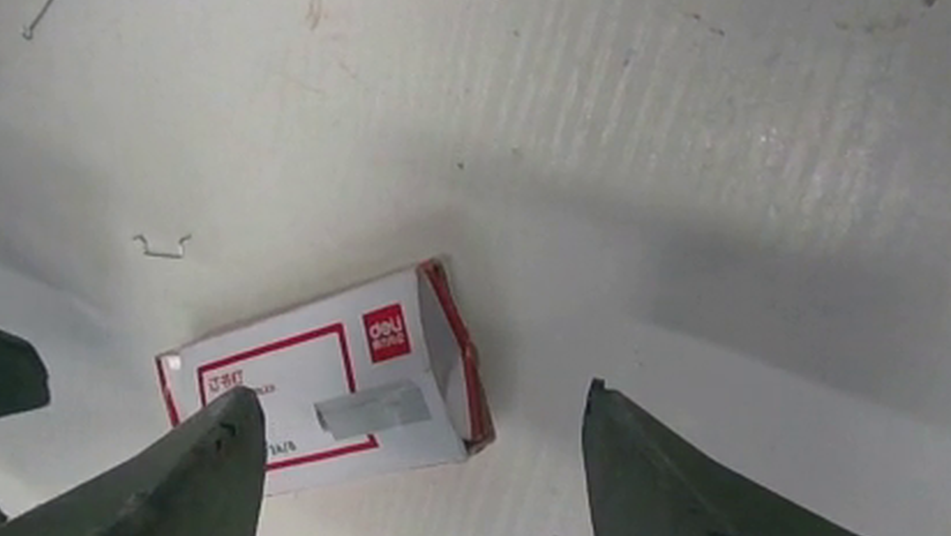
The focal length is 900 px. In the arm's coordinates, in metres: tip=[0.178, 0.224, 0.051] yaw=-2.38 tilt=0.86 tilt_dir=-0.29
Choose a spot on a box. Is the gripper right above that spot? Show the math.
Box: pixel (365, 375)
Going straight down, the gripper lands at: (514, 365)
Gap right in the picture ≈ -0.025 m
Gap up in the picture ≈ -0.001 m
Picture right, in the arm's axes = (cos(yaw), sin(yaw)) = (cos(-2.38), sin(-2.38)) = (-0.724, -0.690)
Picture up, in the arm's axes = (-sin(yaw), cos(yaw)) = (0.690, -0.724)
Move = gap right × picture right + gap up × picture up = -0.025 × (-0.724, -0.690) + (-0.001) × (0.690, -0.724) = (0.017, 0.018) m
Target = tip + move = (0.178, 0.224) + (0.017, 0.018) = (0.195, 0.242) m
Length of the move = √(0.017² + 0.018²) = 0.025 m
Lined up (within 0.02 m)? 0.025 ≥ 0.02, so no
